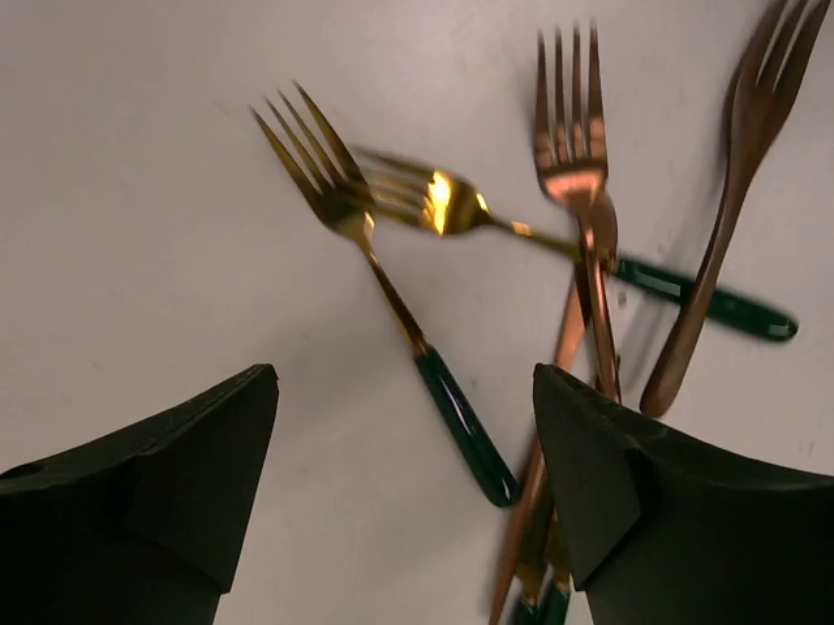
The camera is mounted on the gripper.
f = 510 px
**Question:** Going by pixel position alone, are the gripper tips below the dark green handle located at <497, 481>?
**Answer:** No.

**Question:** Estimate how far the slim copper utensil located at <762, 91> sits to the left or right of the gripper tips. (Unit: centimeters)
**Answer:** Right by 13.2 cm.

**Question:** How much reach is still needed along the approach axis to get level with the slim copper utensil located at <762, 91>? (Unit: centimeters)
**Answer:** 10.0 cm.

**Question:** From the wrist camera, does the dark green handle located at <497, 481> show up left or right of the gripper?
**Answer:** Right.

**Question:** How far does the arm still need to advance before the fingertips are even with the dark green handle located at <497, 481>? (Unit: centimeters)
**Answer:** 0.6 cm.

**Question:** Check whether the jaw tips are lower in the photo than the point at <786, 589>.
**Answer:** No.

